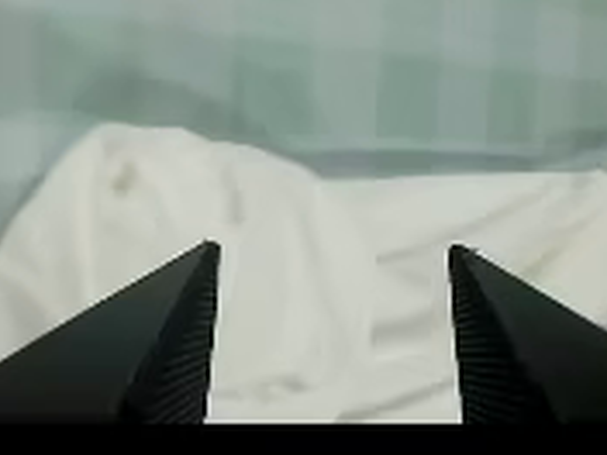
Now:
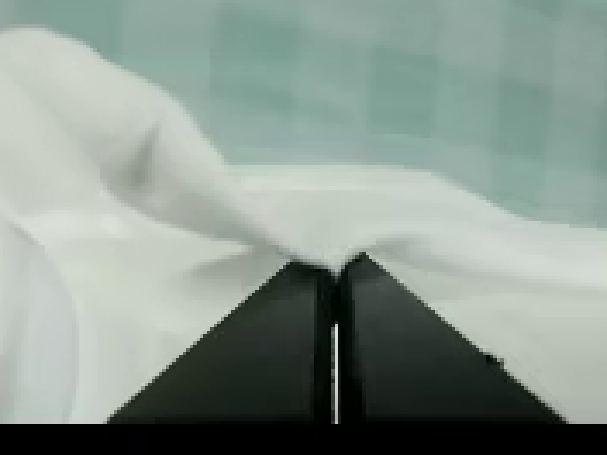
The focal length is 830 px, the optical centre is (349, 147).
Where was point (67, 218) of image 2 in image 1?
out of view
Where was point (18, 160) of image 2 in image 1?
out of view
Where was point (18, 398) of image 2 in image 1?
out of view
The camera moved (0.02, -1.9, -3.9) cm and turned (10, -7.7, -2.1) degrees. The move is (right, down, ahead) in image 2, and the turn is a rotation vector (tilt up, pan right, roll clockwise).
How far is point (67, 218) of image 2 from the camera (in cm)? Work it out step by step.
Match in image 1: out of view, so can't triangulate
Depth: about 30.8 cm
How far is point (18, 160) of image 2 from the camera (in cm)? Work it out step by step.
Match in image 1: out of view, so can't triangulate
Depth: about 29.8 cm
